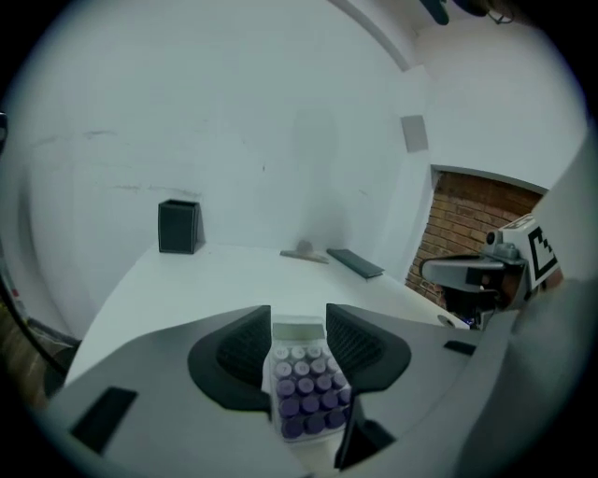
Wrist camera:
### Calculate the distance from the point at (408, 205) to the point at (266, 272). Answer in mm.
951 millimeters

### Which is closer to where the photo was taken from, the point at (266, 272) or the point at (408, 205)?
the point at (266, 272)

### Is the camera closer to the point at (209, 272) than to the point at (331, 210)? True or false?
true

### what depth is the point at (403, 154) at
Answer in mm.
742 millimeters

